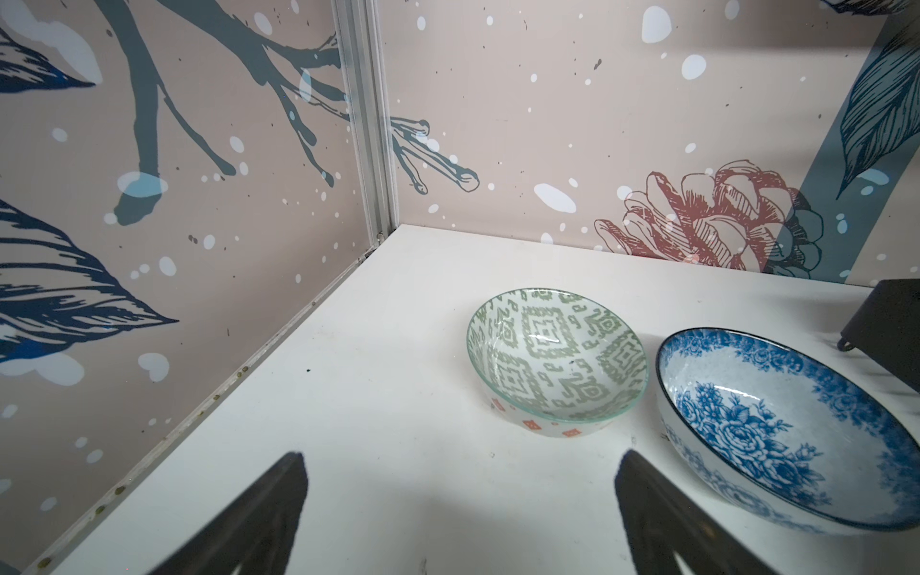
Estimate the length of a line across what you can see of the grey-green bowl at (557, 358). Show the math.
Actual span: about 12.2 cm
Edge pixels: (528, 287), (590, 433)
Apparent span = sqrt((590 - 528)^2 + (433 - 287)^2) = 159 px
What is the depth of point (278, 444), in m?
0.222
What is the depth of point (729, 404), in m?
0.229
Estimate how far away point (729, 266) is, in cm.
44.0
